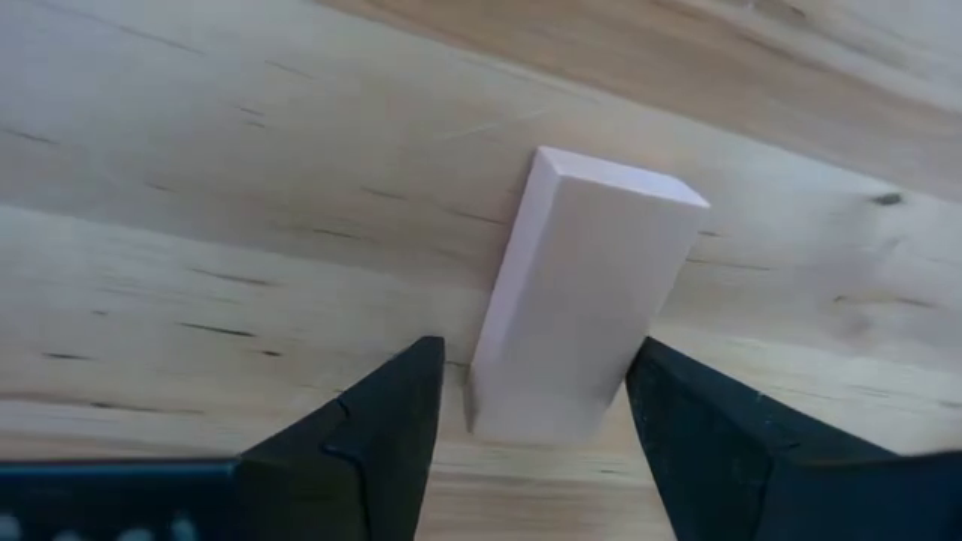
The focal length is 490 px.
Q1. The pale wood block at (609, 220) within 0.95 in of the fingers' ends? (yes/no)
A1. No.

